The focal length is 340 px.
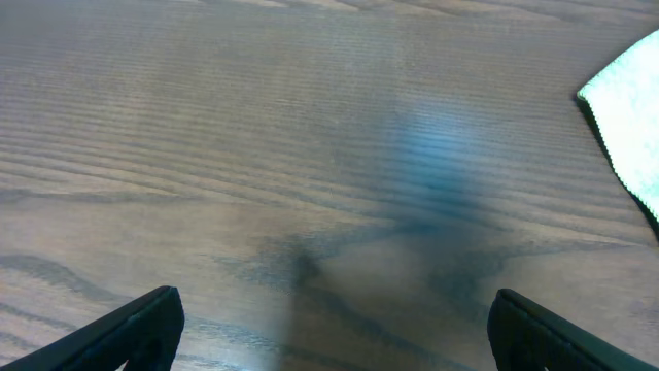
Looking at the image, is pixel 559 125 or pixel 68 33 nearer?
pixel 559 125

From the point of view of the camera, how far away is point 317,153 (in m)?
0.22

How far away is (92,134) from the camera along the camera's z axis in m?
0.24

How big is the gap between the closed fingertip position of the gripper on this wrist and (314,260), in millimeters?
96

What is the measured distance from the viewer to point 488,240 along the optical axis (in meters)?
0.19

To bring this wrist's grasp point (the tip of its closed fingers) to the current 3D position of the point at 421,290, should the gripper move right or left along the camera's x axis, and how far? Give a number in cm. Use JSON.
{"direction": "right", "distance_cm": 4.9}

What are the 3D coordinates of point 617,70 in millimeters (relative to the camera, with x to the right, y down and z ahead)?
(198, -81, 230)

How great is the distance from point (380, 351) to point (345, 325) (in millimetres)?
22

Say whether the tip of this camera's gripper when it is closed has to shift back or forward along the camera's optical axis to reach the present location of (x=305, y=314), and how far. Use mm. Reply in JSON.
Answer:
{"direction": "forward", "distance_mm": 83}

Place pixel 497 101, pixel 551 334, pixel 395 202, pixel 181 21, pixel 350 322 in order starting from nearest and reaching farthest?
pixel 551 334 → pixel 350 322 → pixel 395 202 → pixel 497 101 → pixel 181 21

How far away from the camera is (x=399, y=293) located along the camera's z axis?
0.591 feet

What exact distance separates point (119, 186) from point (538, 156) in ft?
0.89

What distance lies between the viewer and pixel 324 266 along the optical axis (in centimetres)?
18.9

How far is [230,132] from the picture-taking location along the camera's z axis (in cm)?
23.2

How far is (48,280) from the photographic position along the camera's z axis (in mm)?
196

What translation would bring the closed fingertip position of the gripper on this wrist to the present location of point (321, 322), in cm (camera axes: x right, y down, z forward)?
(-0.5, 3.8, 8.1)

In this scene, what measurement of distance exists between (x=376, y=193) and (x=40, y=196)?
0.728 ft

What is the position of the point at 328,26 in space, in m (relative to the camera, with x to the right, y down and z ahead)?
(-0.003, -0.131, 0.272)

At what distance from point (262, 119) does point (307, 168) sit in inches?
2.07

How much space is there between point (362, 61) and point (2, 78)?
292mm

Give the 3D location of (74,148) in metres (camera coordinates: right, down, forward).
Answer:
(-0.183, -0.027, 0.235)

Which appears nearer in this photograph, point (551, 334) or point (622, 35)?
point (551, 334)

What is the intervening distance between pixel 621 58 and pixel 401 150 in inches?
6.89

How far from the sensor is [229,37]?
0.899 ft

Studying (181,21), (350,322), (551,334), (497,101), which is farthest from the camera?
(181,21)

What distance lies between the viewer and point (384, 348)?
16.9cm

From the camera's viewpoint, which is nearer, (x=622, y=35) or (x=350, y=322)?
(x=350, y=322)
